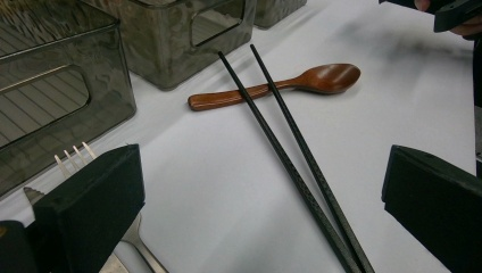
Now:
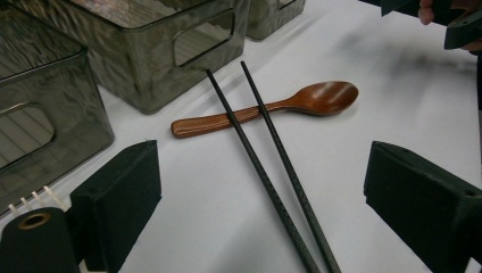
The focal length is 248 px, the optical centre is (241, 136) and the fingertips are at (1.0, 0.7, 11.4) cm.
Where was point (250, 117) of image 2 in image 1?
[261, 93]
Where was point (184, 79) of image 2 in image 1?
[198, 60]
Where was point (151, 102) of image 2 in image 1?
[169, 80]
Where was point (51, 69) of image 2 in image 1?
[88, 38]
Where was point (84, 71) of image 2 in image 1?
[116, 43]
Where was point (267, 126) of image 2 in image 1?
[278, 103]
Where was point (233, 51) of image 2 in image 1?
[242, 37]
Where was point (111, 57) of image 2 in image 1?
[136, 36]
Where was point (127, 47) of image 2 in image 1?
[151, 24]
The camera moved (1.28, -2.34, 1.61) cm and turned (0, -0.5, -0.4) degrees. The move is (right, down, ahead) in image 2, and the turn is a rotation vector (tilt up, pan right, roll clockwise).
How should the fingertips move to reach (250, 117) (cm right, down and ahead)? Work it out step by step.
Match in image 1: (261, 93)
Lens distortion: small
Without the rotation = (261, 93) rotated by (0, 0.5, 0.4) degrees = (263, 93)
Shift in y = 93 - 117 = -24 px
Pixels from centre = 93 - 136 = -43 px
Depth = (focal length * move down - pixels from centre * move ahead) / shift = (248 * (-2.34) - (-43) * 1.61) / (-24) = (-580.32 - (-69.23)) / (-24) = -511.09 / (-24) = 21.3 cm
Right of the camera = (x - centre x) * depth / focal length = (250 - 241) * 21.3 / 248 = 0.8 cm
Down from the camera = (y - centre y) * depth / focal length = (117 - 136) * 21.3 / 248 = -1.6 cm
Offset = (right, down, depth) - fingertips = (0.8, -1.6, 21.3) - (1.0, 0.7, 11.4) = (-0.2, -2.3, 9.9) cm
Between the fingers? no
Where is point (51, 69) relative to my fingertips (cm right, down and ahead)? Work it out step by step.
Match in image 1: (88, 38)
Lens distortion: small
Without the rotation = (88, 38) rotated by (0, 0.5, 0.4) degrees = (92, 37)
Shift in x = 92 - 51 = 41 px
Pixels from centre = 92 - 241 = -149 px
Depth = (focal length * move right - pixels from centre * move ahead) / shift = (248 * 1.28 - (-149) * 1.61) / 41 = (317.44 - (-239.89)) / 41 = 557.33 / 41 = 13.6 cm
Right of the camera = (x - centre x) * depth / focal length = (51 - 241) * 13.6 / 248 = -10.4 cm
Down from the camera = (y - centre y) * depth / focal length = (69 - 136) * 13.6 / 248 = -3.7 cm
Offset = (right, down, depth) - fingertips = (-10.4, -3.7, 13.6) - (1.0, 0.7, 11.4) = (-11.4, -4.4, 2.2) cm
Between the fingers? no
